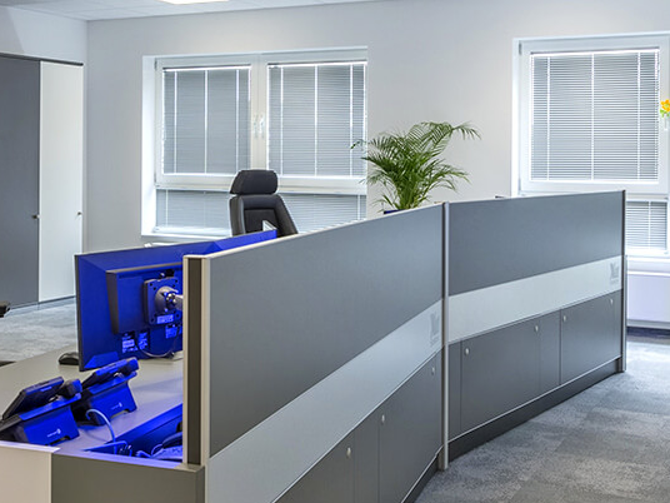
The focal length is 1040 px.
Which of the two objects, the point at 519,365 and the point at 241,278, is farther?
the point at 519,365

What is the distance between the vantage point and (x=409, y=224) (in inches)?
137

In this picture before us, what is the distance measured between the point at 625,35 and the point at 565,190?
117cm

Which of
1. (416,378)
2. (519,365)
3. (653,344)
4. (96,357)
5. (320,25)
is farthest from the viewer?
(320,25)

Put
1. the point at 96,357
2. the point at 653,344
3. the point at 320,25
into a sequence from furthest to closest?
the point at 320,25 → the point at 653,344 → the point at 96,357

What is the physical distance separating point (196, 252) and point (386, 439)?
0.82 meters

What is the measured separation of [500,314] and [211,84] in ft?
17.3

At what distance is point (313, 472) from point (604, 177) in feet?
18.6

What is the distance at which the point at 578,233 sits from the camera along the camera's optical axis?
17.7 feet

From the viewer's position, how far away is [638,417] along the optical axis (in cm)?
494

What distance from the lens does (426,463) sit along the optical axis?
3.84 meters

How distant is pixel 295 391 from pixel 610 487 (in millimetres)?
1975

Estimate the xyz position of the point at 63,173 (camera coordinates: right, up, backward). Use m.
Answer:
(-2.18, 0.61, -8.59)

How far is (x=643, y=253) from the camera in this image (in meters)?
7.55

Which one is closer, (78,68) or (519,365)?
(519,365)

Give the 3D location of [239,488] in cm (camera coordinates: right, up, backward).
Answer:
(-18, -46, -200)

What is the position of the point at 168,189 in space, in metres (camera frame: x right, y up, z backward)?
(-1.47, 0.53, -9.37)

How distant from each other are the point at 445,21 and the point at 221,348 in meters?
6.39

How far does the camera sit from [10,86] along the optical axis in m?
8.00

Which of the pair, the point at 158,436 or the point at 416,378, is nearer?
the point at 158,436

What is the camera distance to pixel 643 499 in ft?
12.1

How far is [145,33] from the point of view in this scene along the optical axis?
9.18 metres

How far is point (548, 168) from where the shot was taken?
7852 mm
